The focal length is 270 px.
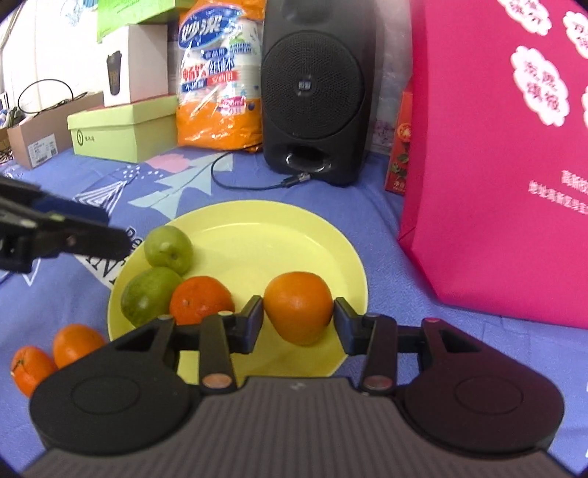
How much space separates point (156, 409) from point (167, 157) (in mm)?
401

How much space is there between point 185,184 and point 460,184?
0.948 ft

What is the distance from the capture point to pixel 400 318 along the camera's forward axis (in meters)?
0.17

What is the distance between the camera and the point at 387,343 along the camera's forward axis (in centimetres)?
7.4

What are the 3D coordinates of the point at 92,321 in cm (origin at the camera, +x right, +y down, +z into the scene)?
(-15.9, 6.7, 16.1)

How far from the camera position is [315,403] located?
0.163 ft

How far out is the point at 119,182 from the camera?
319mm

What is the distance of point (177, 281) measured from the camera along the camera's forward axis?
0.17m

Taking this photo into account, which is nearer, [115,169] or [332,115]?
[332,115]

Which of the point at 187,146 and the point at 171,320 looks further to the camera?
the point at 187,146

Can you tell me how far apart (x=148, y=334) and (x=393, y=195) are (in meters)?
0.27

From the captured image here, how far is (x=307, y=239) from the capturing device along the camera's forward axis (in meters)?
0.23

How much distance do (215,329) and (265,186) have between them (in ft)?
0.77

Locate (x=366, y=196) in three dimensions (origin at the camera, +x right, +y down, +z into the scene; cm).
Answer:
(7.3, -4.1, 28.1)

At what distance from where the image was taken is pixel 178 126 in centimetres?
37.3

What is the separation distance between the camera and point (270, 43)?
0.24 meters

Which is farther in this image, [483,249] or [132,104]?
[132,104]

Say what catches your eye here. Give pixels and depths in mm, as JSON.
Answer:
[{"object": "paler orange", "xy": [298, 307], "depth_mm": 122}, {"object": "yellow plate", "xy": [294, 228], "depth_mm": 236}]
